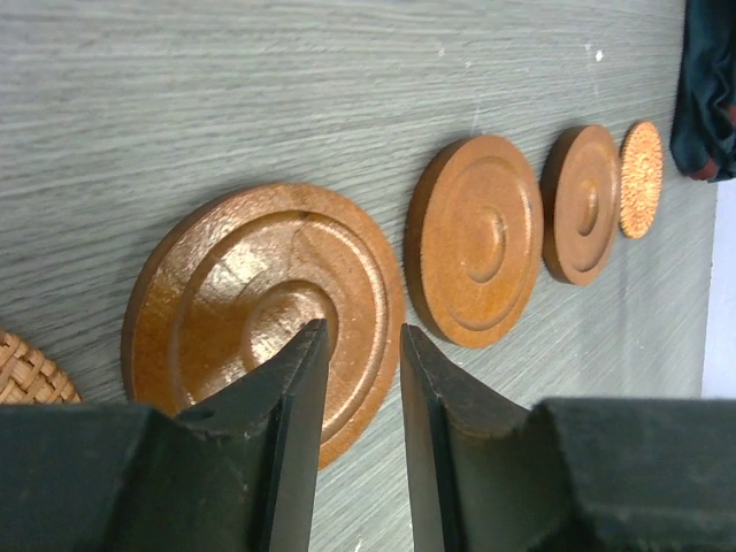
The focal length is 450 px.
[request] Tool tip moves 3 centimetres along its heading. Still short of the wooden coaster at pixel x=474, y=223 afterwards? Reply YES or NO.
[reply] YES.
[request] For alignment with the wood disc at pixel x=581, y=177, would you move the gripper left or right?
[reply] Right.
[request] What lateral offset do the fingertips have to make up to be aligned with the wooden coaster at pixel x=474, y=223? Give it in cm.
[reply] Right 5.6 centimetres.
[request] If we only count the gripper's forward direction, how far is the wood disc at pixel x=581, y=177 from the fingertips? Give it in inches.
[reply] 6.3 inches.
